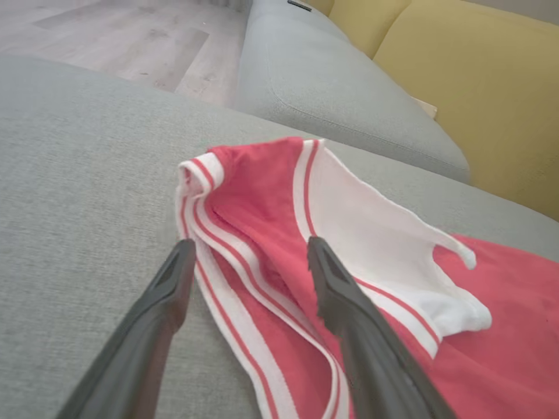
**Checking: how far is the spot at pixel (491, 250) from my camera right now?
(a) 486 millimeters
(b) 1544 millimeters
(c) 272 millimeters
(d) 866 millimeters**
(c)

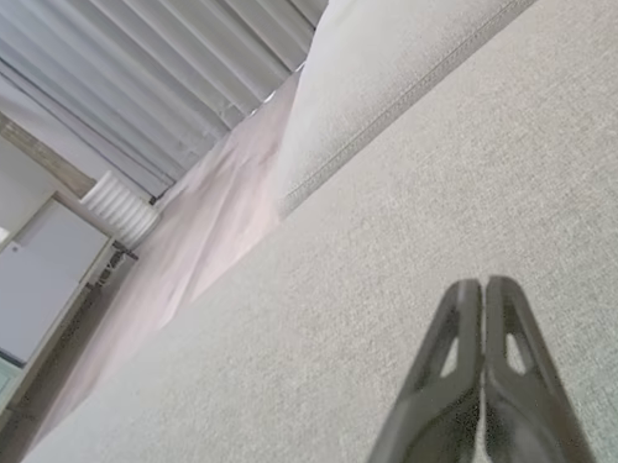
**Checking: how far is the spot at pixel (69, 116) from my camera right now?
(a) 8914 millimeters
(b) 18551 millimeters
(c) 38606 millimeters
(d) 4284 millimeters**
(d)

